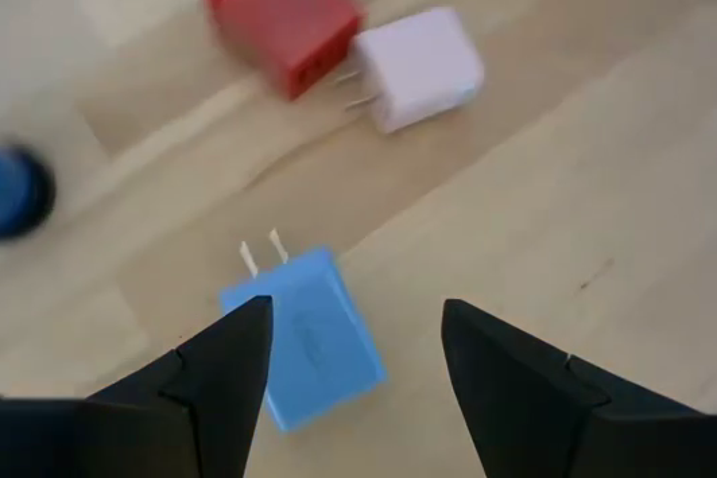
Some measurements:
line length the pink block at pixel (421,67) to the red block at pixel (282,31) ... 60 mm
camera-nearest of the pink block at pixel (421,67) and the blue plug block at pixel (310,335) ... The blue plug block
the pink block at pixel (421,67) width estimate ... 49 mm
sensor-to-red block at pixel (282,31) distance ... 182 mm
